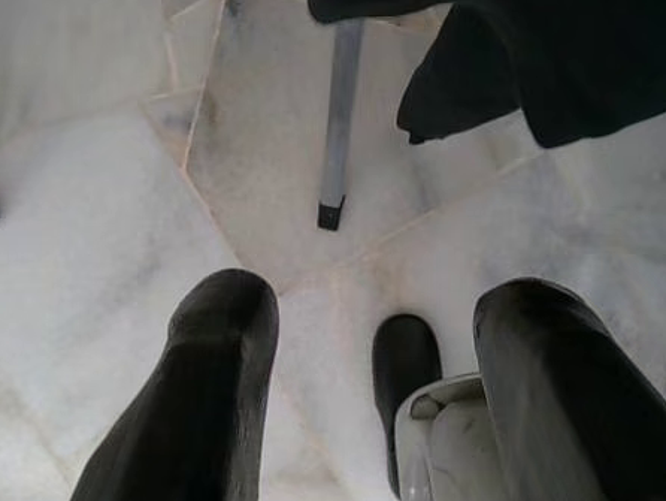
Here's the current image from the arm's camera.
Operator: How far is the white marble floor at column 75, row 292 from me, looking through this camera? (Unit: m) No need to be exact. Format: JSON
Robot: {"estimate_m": 0.65}
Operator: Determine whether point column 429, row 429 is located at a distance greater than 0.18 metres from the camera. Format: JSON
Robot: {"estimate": true}
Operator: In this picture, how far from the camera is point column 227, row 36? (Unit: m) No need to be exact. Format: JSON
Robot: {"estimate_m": 0.65}
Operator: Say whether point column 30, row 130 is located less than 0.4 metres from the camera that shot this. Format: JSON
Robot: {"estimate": false}
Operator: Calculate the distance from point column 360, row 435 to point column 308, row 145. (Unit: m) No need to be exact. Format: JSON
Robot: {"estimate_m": 0.31}
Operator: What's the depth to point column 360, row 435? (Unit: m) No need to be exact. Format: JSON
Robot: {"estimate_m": 0.62}
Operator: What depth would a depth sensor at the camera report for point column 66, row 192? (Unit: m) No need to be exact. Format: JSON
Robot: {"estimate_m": 0.65}
